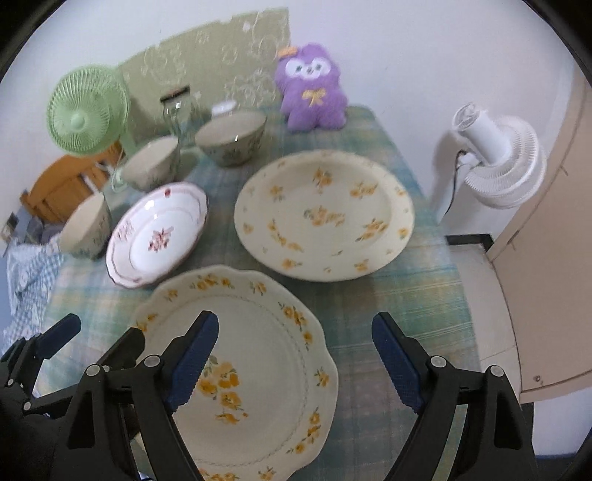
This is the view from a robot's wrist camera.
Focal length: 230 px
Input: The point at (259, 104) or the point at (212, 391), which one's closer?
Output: point at (212, 391)
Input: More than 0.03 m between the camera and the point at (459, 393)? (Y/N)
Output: Y
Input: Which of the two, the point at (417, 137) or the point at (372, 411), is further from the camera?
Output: point at (417, 137)
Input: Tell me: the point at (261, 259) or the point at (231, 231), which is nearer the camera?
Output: point at (261, 259)
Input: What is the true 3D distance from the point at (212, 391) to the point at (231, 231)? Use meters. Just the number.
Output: 0.192
